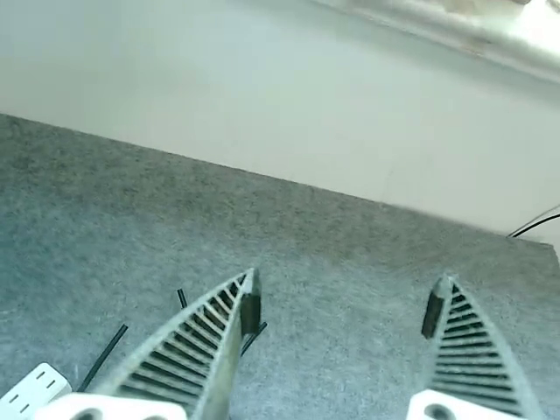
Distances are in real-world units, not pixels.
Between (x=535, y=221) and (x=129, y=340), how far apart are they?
49.5 centimetres

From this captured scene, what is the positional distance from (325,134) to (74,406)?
15.20 inches

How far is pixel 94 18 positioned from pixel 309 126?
223mm

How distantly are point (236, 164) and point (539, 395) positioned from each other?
1.361ft

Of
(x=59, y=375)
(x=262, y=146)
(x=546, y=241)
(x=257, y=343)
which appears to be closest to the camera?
(x=59, y=375)

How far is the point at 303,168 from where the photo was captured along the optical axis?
47.4 centimetres

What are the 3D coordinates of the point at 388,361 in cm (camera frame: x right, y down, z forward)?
(9.6, 15.1, 39.5)

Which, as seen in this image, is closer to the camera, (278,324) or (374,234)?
(278,324)

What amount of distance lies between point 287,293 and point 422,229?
0.20 m

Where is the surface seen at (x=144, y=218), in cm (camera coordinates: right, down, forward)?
(-15.6, 0.8, 42.0)

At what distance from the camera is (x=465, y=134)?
0.41m

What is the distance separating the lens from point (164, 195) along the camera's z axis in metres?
0.44

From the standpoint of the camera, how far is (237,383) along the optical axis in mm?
353

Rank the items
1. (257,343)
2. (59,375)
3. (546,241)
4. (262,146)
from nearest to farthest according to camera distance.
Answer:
(59,375) → (257,343) → (262,146) → (546,241)

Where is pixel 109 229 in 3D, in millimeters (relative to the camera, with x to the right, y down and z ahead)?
(-185, 20, 404)

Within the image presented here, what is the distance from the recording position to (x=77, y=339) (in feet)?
1.12

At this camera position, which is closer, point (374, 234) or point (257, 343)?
point (257, 343)

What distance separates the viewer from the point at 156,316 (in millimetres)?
368

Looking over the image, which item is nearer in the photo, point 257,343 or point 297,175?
point 257,343

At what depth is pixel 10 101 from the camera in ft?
1.43

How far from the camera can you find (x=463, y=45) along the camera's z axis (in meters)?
0.33

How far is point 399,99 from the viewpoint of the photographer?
1.275 feet

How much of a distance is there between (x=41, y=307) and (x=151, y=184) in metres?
0.16
